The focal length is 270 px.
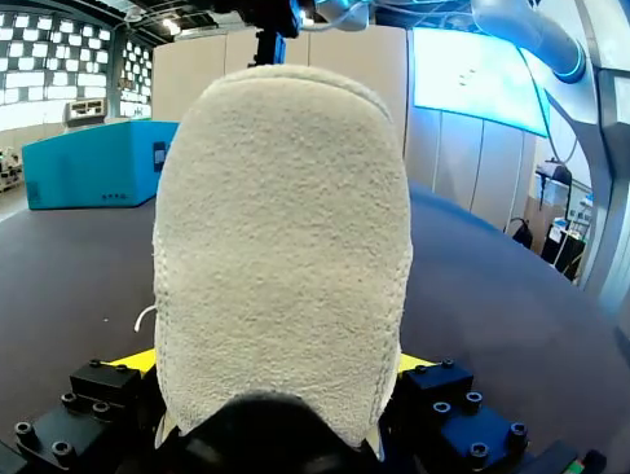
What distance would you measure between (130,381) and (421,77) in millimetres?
2230

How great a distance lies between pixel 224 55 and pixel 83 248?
8.146 ft

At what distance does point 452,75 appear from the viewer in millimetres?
1535

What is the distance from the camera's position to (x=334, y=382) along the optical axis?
5.4 centimetres

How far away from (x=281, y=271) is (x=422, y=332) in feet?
0.51

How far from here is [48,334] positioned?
105 millimetres

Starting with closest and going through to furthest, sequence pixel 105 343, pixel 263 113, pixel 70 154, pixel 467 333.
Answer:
pixel 263 113
pixel 105 343
pixel 467 333
pixel 70 154

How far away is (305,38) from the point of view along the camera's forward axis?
187.4 cm

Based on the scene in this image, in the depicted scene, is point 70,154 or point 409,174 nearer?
point 70,154

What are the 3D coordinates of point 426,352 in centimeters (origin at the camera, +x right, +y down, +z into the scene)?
(7.2, 7.0, 15.0)

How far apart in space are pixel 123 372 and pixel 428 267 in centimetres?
27.0

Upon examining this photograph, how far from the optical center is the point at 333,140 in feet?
0.17

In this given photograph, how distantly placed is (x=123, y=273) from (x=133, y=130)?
0.27 metres

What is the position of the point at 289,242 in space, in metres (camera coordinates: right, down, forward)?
(-0.005, 0.001, 0.052)

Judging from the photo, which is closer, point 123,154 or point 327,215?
point 327,215

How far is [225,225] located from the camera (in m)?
0.05

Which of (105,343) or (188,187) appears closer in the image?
(188,187)

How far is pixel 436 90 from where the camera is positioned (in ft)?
5.38

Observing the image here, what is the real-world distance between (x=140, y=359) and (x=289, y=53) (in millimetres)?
2462

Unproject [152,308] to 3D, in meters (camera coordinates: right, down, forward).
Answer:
(-0.110, 0.049, 0.159)

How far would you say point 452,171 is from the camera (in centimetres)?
219.2

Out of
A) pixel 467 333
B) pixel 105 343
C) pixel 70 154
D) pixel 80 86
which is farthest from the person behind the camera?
pixel 80 86

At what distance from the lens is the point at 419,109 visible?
1961mm
